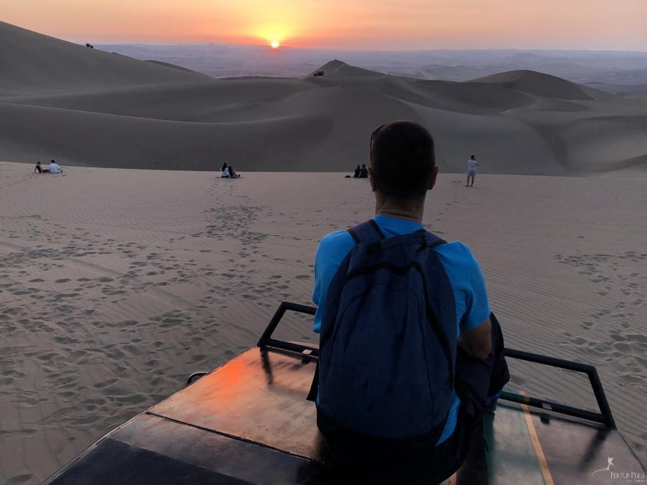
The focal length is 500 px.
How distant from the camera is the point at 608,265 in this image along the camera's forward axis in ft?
27.0

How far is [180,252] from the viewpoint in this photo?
28.6 ft

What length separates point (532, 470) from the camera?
2.31m

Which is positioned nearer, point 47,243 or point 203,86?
point 47,243

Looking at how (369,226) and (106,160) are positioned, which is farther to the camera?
(106,160)

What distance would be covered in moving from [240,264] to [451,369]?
6.48 m

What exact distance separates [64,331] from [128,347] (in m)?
0.86

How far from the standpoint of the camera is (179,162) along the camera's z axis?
89.8 ft

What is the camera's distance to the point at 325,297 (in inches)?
79.4

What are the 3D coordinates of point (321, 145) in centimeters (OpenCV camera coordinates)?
(-13, -582, 2985)

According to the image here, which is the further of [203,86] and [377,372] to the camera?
[203,86]

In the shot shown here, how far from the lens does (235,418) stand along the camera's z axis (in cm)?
263

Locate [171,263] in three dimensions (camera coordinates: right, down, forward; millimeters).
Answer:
(-2459, 343, 8073)

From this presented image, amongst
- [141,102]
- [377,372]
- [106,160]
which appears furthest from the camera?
[141,102]

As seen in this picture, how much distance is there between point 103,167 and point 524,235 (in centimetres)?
2194

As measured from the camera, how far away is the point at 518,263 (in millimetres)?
8448

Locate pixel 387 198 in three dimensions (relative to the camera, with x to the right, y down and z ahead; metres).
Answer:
(0.26, -0.18, 2.02)

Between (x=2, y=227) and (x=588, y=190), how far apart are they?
1635 centimetres

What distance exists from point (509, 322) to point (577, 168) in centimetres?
2490

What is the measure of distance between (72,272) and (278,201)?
7.20m

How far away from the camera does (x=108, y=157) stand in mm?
27193

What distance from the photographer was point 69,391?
4.32 meters

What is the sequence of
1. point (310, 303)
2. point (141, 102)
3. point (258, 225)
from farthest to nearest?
point (141, 102) > point (258, 225) > point (310, 303)
